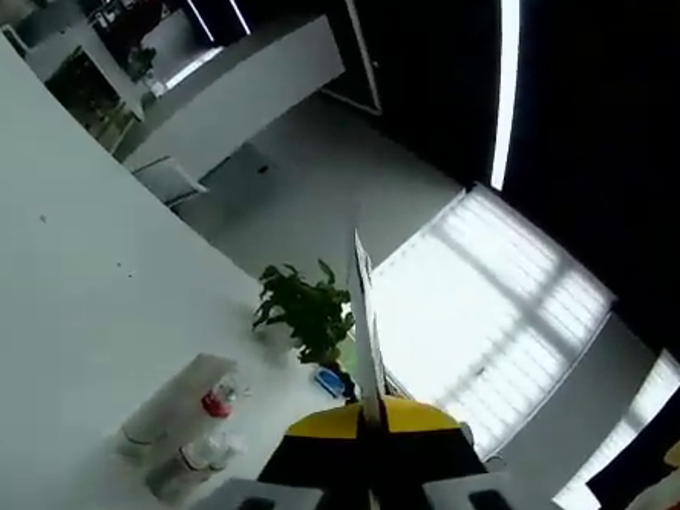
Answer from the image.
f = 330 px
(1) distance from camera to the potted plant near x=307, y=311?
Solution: 1021mm
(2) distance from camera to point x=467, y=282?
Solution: 2496mm
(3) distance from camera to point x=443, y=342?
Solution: 2358mm
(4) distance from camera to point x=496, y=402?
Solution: 2024mm
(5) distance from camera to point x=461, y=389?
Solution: 2157mm
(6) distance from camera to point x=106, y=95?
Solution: 2185mm
